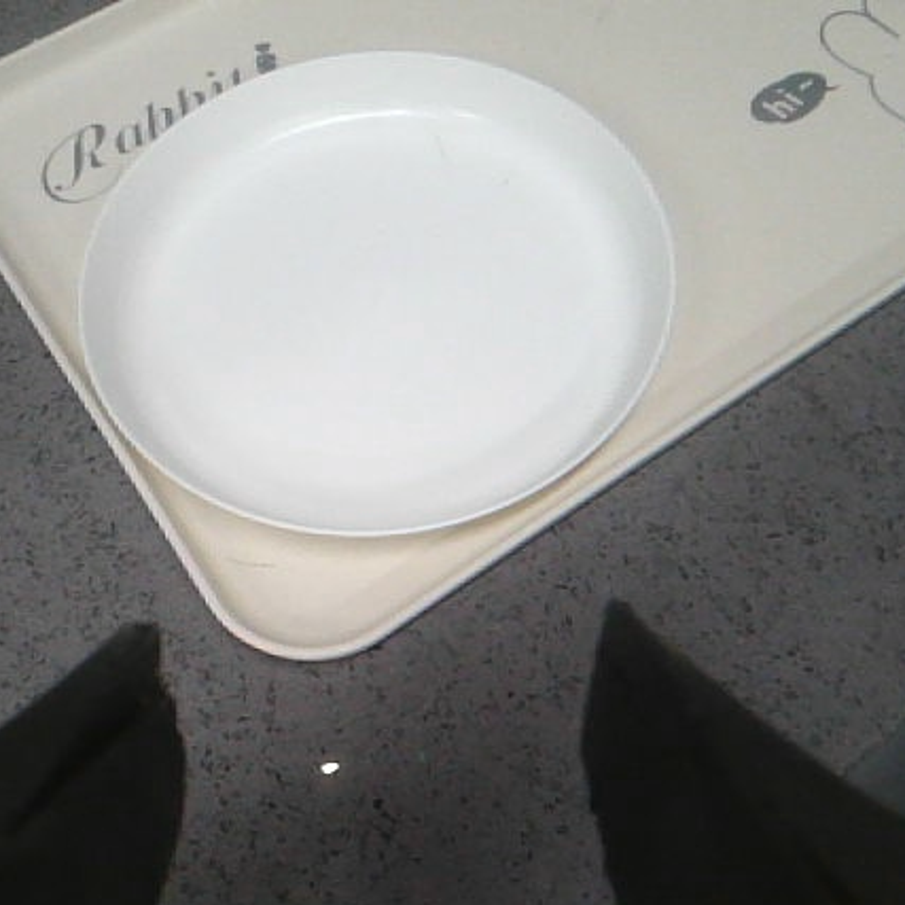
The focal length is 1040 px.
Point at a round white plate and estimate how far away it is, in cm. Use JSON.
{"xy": [378, 291], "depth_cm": 33.5}
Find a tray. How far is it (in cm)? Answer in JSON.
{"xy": [817, 168], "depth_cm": 34.7}
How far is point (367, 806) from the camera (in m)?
0.264
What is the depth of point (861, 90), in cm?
36.1
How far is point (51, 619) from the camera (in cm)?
29.4
